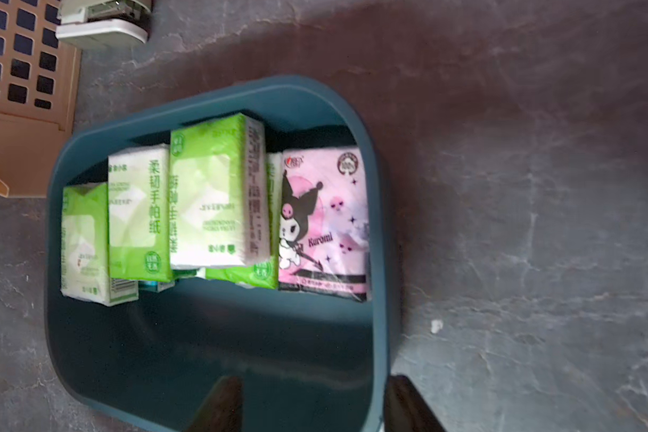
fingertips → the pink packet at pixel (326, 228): 9 cm
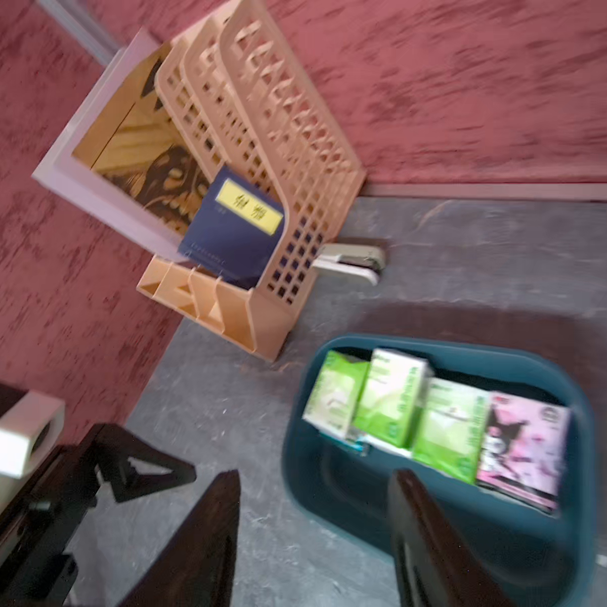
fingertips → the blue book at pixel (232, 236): 43 cm
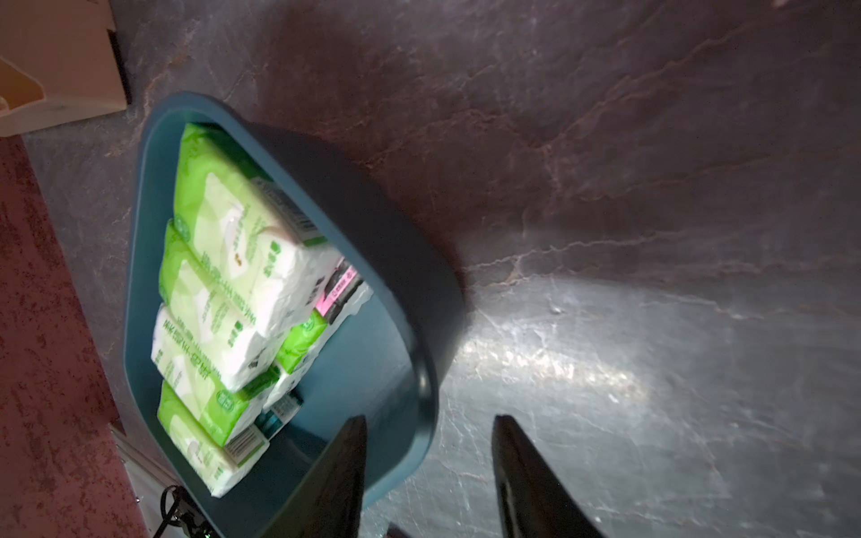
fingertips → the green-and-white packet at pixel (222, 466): 17 cm
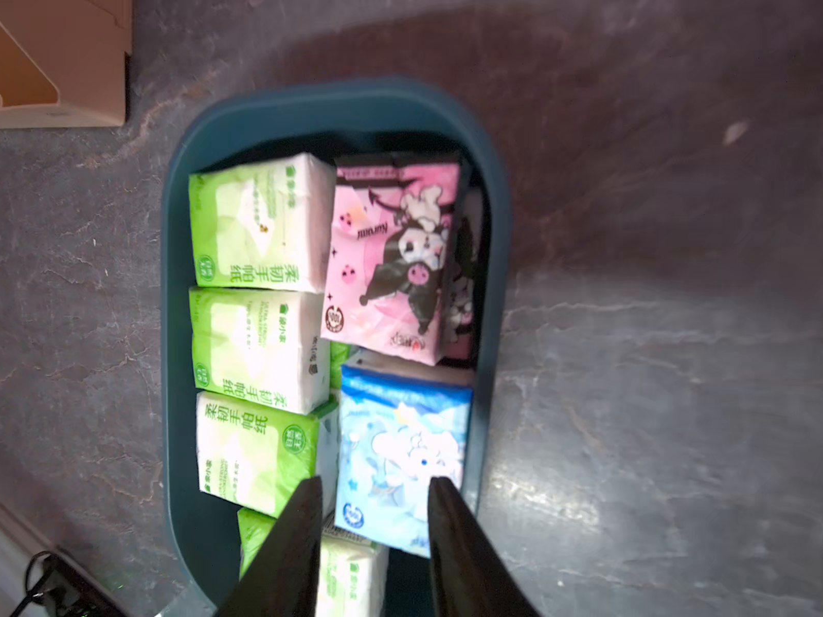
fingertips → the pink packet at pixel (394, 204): 9 cm
